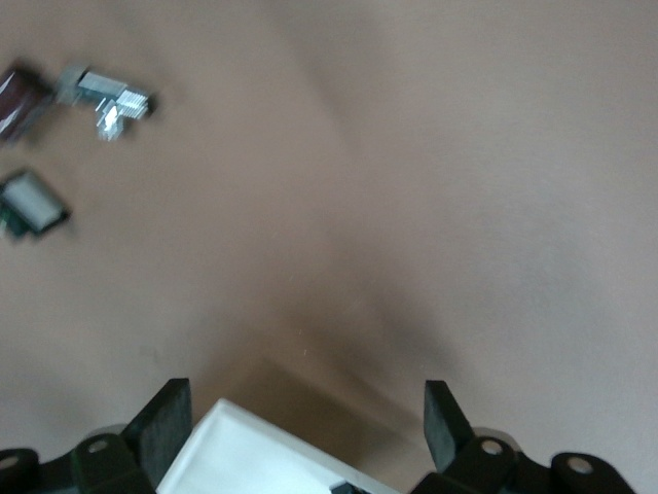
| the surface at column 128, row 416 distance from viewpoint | 0.487 m |
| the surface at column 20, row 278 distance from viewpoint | 0.394 m |
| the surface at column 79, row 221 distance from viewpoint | 0.347 m |
